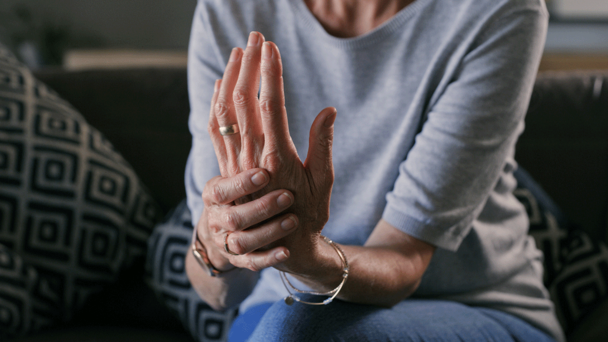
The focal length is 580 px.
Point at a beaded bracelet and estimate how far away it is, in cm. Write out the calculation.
Pixel: (329, 292)
Edge pixels: (286, 303), (347, 260)
Span in pixels = sqrt((347 - 286)^2 + (303 - 260)^2) = 75 px
Real span ≈ 5.8 cm
Depth = focal length * real span / span in pixels = 580 * 5.8 / 75 = 44.9 cm
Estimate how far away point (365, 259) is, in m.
0.46
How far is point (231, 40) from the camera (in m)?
0.56
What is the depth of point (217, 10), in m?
0.56
